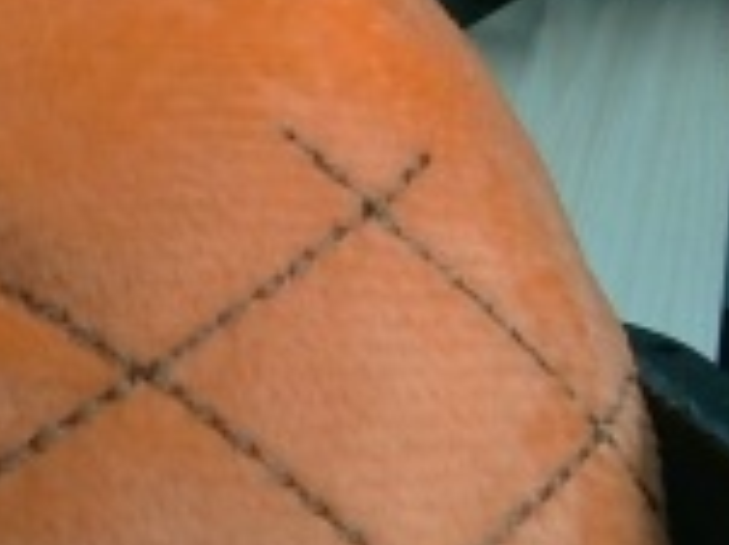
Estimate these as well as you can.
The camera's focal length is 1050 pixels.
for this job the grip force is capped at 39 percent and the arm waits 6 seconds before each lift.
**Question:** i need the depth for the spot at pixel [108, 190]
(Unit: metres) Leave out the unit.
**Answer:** 0.065

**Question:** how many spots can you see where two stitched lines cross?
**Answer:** three crossings

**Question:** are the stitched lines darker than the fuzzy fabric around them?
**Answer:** yes, the stitching is darker than the fabric.

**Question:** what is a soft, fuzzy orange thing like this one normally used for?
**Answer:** it looks like a plush, which is normally used for cuddling, play or decoration.

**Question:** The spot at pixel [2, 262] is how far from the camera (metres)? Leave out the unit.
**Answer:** 0.064

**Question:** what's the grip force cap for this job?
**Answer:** 39 percent

